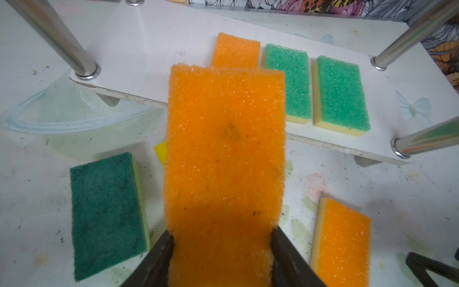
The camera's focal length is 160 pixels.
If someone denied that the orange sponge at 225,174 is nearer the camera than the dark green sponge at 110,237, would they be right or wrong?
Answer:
wrong
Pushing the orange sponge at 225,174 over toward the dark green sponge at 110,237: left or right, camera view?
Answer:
left
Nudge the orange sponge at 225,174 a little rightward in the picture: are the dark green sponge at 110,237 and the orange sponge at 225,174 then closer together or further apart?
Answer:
further apart
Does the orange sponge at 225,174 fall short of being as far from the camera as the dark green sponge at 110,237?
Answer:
yes
